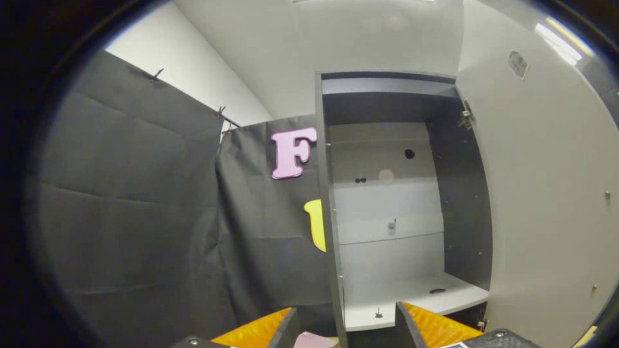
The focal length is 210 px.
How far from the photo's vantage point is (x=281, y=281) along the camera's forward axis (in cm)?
91.3

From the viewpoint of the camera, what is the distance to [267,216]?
1.058 metres

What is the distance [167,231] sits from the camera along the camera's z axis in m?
0.744

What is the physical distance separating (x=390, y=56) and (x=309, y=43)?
857mm

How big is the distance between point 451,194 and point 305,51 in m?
2.038

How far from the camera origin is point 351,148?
0.704 meters

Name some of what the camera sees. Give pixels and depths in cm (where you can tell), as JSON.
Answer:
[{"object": "white shelf", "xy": [411, 299]}, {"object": "dark cabinet", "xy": [469, 222], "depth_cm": 42.1}]

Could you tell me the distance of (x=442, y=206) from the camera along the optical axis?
1.933ft

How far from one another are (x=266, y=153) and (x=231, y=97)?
1.131 m

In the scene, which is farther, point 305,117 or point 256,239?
point 305,117

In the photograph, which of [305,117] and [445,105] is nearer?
[445,105]

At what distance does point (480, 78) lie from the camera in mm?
301

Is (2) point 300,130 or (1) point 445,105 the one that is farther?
(2) point 300,130

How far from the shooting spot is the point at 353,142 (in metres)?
0.710

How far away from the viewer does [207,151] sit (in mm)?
1155

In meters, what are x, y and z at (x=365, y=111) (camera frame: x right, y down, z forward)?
(0.167, -0.223, 0.597)

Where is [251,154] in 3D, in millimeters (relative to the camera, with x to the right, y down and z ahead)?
(-356, -136, 1221)

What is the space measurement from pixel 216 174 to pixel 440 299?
128.9 centimetres
